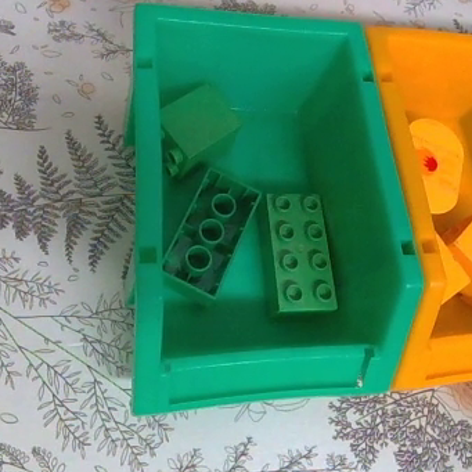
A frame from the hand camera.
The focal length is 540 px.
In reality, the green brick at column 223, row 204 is 30mm wide.
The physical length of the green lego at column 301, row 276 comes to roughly 62mm.
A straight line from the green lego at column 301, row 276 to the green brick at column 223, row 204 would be 55mm long.
